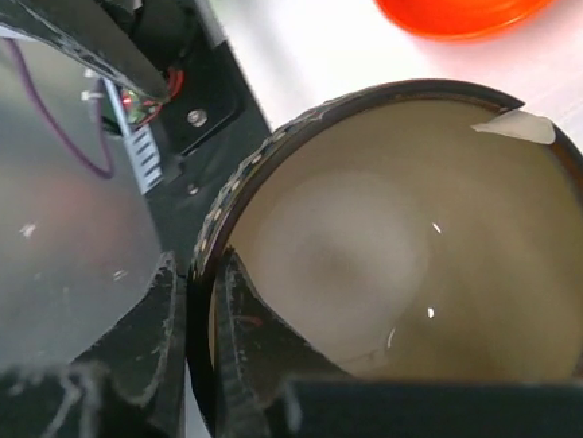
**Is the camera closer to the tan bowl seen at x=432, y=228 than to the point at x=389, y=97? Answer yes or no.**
No

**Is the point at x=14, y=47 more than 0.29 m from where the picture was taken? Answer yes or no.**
Yes

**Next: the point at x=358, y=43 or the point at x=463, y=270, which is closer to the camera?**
The point at x=463, y=270

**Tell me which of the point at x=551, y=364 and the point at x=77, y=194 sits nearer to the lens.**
The point at x=551, y=364

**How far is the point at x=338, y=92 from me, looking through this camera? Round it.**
0.39 m

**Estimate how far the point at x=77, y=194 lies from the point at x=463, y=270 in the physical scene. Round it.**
0.42 m

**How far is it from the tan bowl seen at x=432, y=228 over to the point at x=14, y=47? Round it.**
0.60 m

